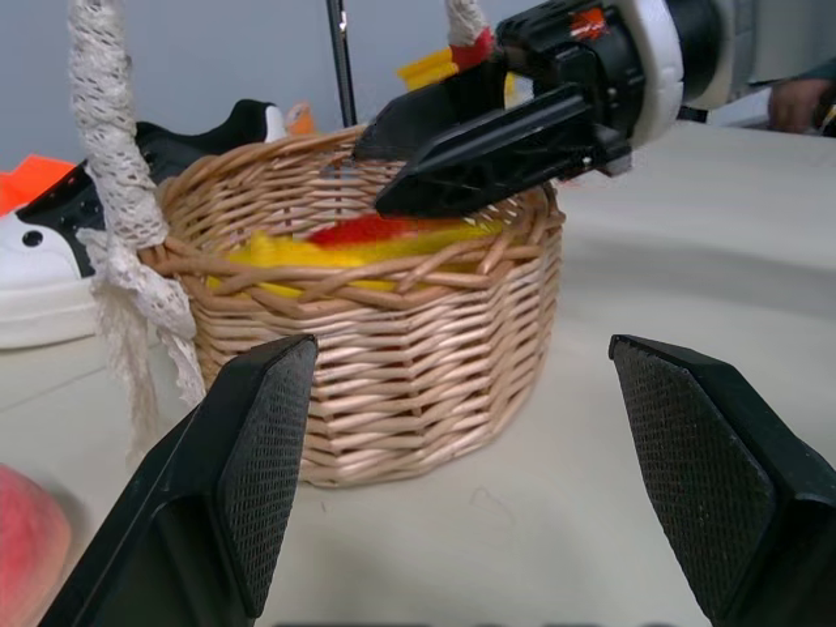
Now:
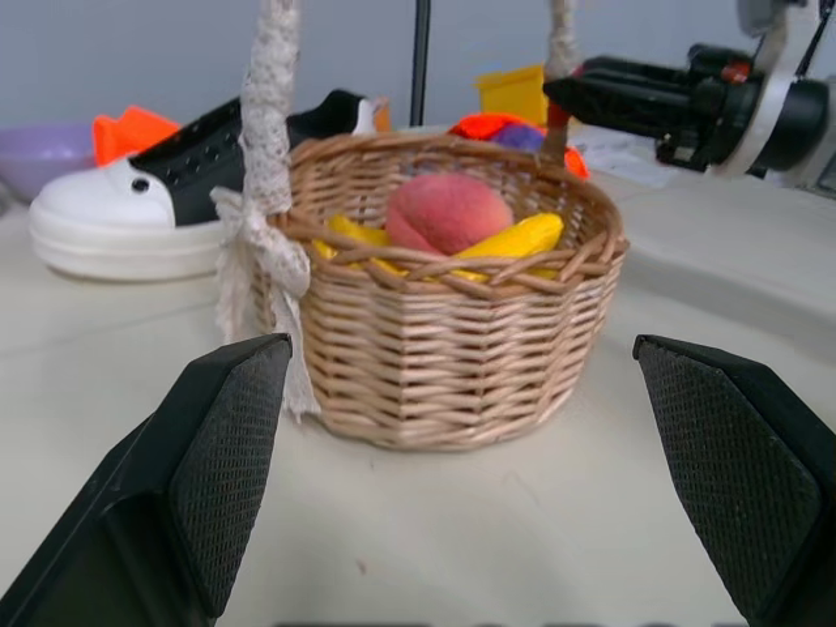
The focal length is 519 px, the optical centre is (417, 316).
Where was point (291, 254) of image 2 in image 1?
[167, 292]
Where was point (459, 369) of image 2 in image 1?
[386, 390]
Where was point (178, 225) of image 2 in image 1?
[83, 274]
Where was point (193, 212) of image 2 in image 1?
hidden
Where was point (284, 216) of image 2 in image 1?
[160, 248]
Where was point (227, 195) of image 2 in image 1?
[92, 235]
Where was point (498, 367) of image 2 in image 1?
[432, 381]
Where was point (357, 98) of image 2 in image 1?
[264, 105]
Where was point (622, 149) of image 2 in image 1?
hidden
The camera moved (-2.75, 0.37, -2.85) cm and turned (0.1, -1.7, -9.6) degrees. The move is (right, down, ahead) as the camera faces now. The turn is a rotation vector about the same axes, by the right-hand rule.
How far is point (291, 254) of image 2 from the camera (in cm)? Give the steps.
Match in image 1: (167, 292)
Lens distortion: small
Without the rotation = (167, 292) rotated by (-0.1, 1.7, 9.6) degrees = (193, 254)
Shift in x = 193 - 291 = -98 px
Pixels from centre = 193 - 417 = -224 px
Depth = (focal length × move right - pixels from centre × move ahead) / shift = (519 × (-2.75) - (-224) × (-2.85)) / (-98) = (-1427.25 - 638.4) / (-98) = -2065.65 / (-98) = 21.1 cm
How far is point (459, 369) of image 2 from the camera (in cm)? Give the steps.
Match in image 1: (386, 390)
Lens distortion: small
Without the rotation = (386, 390) rotated by (-0.1, 1.7, 9.6) degrees = (389, 386)
Shift in x = 389 - 459 = -70 px
Pixels from centre = 389 - 417 = -28 px
Depth = (focal length × move right - pixels from centre × move ahead) / shift = (519 × (-2.75) - (-28) × (-2.85)) / (-70) = (-1427.25 - 79.8) / (-70) = -1507.05 / (-70) = 21.5 cm
